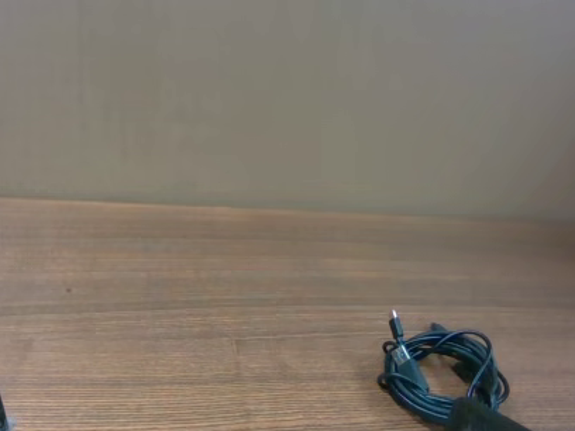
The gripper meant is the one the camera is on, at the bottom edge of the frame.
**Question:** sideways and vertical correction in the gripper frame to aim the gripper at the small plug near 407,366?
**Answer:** Right by 134 mm, then down by 158 mm.

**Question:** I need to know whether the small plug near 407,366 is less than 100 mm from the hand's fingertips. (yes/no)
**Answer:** No.

